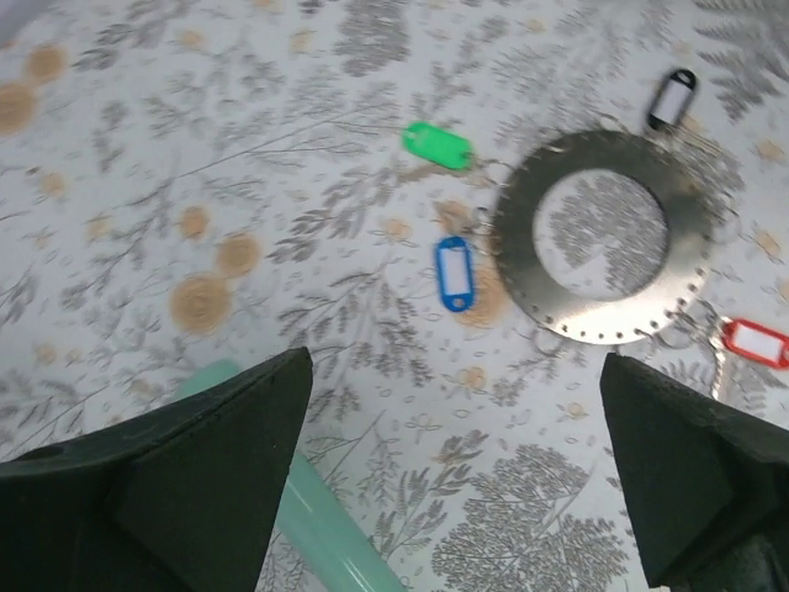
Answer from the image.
Only counting the approach direction, the mint-green tube at (x=317, y=527) is forward of the fingertip plane by 0.018 m.
Measured along the approach axis, the fingertips are short of the red tag at (x=752, y=342) by 0.110 m.
The side-to-side move that centers the gripper on the fern-print cloth at (x=190, y=221) is 0.179 m left.
